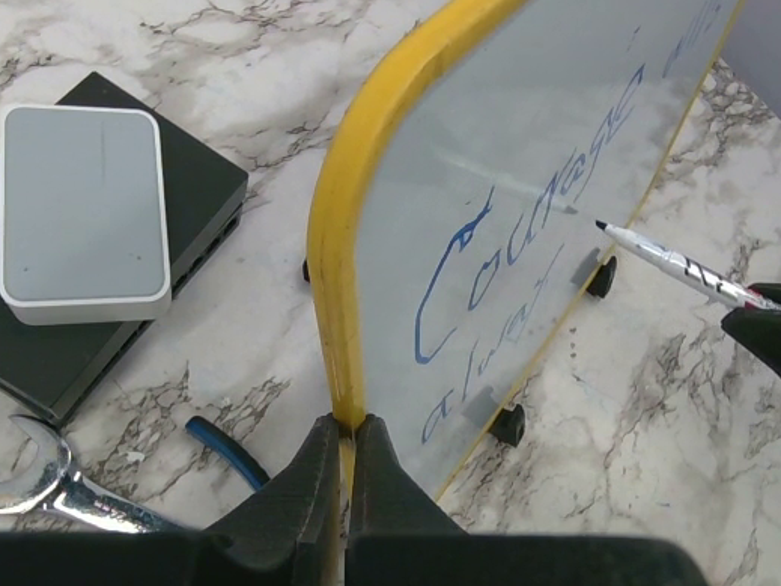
1. What is the Euclidean distance from the gripper fingertips to the metal wrench at pixel 51,485 (inches)?
8.4 inches
2. If the hand keeps moving straight where it points, how far until the fingertips are level with the board at pixel 519,122 (inches)?
1.6 inches
3. State the lateral offset of the marker at pixel 677,265 with respect to the gripper tips. Report lengths in inches.
right: 5.3 inches
4. From the fingertips, how far forward (along the gripper axis) is the marker at pixel 677,265 (inches)?
4.3 inches
5. Is the board at pixel 519,122 on the left or right of the gripper as seen in the photo?
right
